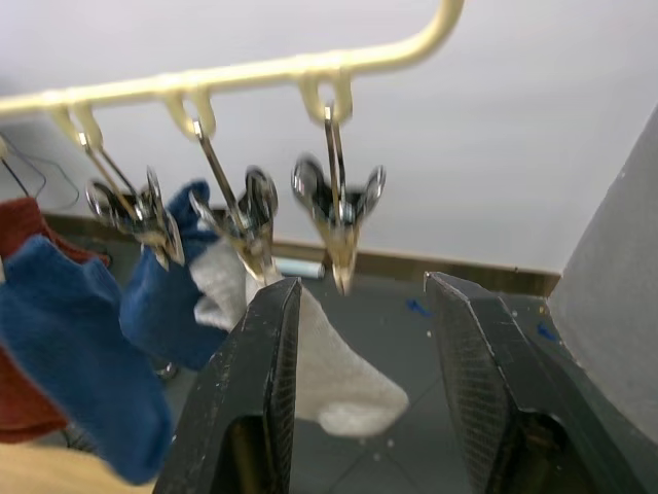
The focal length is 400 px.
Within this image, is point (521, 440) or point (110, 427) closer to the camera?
point (521, 440)

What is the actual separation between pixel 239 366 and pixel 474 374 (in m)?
0.042

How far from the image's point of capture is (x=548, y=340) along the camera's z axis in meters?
1.045

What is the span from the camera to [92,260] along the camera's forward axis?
22.9cm

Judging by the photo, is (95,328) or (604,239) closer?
(95,328)

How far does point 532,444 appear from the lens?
60mm

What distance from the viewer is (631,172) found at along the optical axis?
31.18 inches

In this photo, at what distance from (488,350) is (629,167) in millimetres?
947

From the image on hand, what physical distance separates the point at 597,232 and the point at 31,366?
103.4 centimetres

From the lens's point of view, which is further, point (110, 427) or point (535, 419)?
point (110, 427)

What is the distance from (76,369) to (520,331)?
23.1 centimetres

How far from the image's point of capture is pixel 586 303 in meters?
0.949

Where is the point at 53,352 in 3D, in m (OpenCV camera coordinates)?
(-0.143, 0.055, 0.208)

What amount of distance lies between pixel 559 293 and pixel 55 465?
1126 mm

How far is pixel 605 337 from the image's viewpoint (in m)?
0.890

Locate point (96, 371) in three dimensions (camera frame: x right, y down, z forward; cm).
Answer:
(-13.2, 7.1, 22.8)

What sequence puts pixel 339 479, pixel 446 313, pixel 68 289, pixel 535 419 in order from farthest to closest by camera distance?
pixel 339 479
pixel 68 289
pixel 446 313
pixel 535 419

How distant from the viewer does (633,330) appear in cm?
79.7

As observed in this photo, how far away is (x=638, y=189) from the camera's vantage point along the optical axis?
77.3cm

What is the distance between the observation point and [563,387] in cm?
6.3

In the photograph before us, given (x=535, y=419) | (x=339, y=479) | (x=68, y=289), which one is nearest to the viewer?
(x=535, y=419)

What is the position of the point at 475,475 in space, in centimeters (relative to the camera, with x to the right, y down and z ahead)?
(2.7, 4.2, 7.3)

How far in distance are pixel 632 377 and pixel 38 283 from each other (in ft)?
3.284
